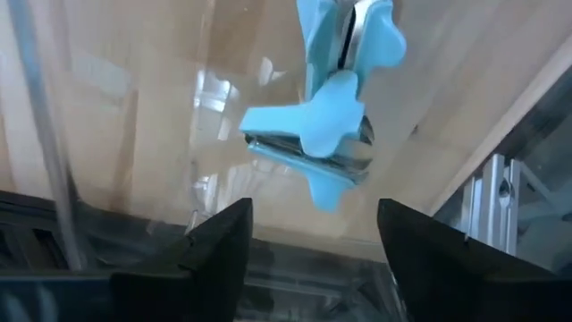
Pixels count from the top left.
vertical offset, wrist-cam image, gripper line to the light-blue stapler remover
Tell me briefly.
Shift 0.032 meters up to line up.
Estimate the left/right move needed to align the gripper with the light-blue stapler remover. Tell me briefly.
From here, 0.002 meters to the left.
